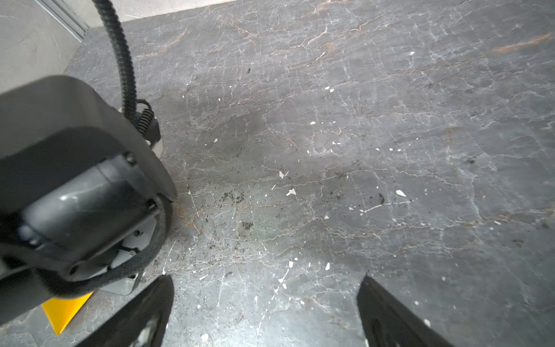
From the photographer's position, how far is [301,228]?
212 millimetres

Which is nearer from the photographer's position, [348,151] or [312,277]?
[312,277]

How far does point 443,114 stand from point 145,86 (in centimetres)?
46.1

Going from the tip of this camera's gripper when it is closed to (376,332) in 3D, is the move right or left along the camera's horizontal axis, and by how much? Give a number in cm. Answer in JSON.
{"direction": "right", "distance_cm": 4.7}

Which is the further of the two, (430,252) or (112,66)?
(112,66)

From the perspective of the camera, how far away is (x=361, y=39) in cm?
27.5

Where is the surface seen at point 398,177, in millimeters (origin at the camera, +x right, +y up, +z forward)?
(140, -4, 203)

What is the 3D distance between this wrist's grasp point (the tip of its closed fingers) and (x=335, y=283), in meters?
0.12

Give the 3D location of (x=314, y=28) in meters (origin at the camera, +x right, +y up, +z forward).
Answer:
(0.078, 0.214, 0.306)

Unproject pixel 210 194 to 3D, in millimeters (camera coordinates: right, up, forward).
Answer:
(-71, -25, 254)

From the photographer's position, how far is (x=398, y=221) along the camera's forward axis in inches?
7.49

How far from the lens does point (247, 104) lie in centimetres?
28.9

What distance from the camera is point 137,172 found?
83mm

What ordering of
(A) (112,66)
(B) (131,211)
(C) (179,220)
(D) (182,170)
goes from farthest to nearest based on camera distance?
(A) (112,66), (D) (182,170), (C) (179,220), (B) (131,211)

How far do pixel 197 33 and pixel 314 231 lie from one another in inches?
16.01

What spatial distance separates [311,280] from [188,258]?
0.469ft

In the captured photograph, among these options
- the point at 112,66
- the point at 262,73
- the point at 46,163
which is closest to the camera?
the point at 46,163

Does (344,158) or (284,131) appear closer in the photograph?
(344,158)

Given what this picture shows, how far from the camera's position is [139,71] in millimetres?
390

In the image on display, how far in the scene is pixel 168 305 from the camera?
91 millimetres

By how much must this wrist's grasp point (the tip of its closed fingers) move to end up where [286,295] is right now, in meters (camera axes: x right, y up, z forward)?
(0.023, -0.063, 0.099)

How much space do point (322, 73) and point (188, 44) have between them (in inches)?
10.81

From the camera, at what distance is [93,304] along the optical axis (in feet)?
0.81

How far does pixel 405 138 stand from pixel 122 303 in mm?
377

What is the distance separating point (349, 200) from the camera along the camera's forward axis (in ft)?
0.68

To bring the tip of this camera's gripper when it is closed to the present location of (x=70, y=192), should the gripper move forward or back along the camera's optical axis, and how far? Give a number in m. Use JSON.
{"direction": "back", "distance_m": 0.019}

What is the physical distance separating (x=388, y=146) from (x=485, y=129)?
0.09 metres
